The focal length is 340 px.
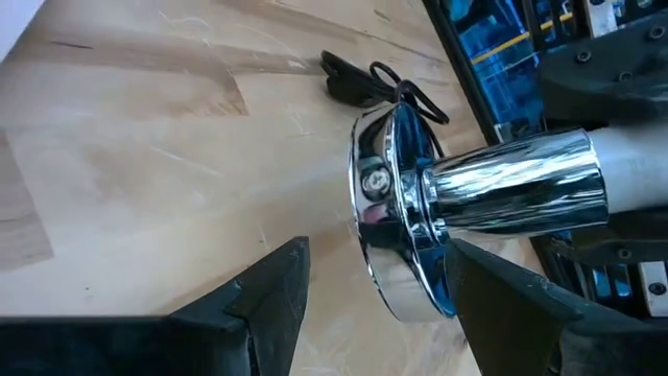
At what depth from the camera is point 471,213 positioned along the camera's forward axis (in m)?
0.125

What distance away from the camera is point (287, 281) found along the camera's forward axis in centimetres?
7.9

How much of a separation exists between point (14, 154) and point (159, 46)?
3.18 inches

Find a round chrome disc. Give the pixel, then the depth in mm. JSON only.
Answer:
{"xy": [391, 209], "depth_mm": 119}

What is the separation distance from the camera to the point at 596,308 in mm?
60

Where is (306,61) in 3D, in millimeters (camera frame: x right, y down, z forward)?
(-23, -98, 253)

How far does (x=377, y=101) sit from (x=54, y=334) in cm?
28.0

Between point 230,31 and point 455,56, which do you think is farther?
point 455,56

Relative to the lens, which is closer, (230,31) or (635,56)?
(635,56)

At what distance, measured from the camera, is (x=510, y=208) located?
0.395ft

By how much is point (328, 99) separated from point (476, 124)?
42.5 cm

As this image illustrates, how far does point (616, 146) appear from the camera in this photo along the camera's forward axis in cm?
10.8

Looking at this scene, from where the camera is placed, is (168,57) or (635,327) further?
(168,57)

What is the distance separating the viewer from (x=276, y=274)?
7.5 cm

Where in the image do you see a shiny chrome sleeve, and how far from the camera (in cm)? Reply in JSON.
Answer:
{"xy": [510, 193], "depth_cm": 12.0}

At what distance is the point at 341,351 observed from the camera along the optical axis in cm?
18.1

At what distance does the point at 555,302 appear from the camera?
0.062 metres

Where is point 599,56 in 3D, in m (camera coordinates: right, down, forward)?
(0.112, -0.057, 0.143)

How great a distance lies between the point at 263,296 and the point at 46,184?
94mm
